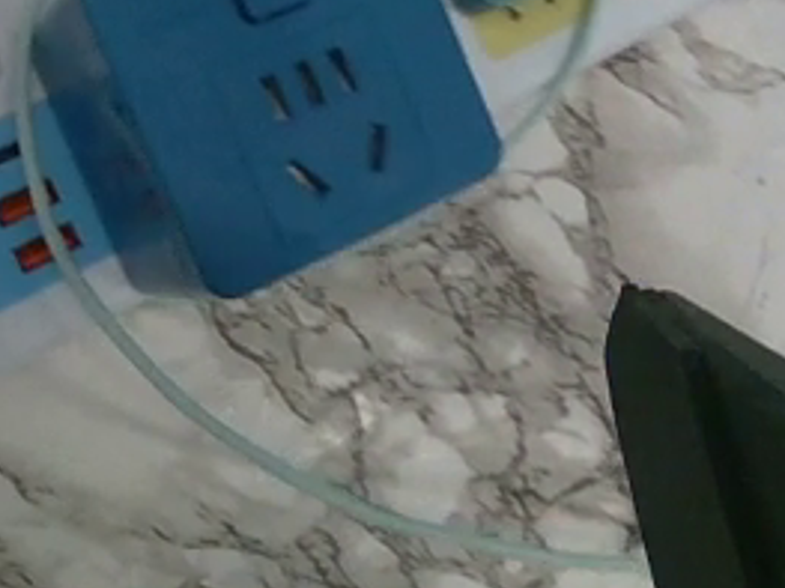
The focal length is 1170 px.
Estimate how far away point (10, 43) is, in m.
0.23
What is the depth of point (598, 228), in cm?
31.6
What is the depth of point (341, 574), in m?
0.28
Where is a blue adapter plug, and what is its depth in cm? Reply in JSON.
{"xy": [255, 73], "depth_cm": 19.0}
